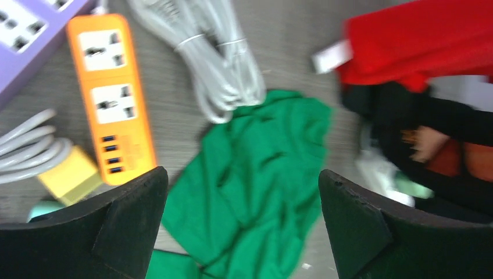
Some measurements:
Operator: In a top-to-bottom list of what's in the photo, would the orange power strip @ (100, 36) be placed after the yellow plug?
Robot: no
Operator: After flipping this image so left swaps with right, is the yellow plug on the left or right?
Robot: right
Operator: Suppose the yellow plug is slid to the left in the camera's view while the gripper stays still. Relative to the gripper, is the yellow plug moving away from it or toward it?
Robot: away from it
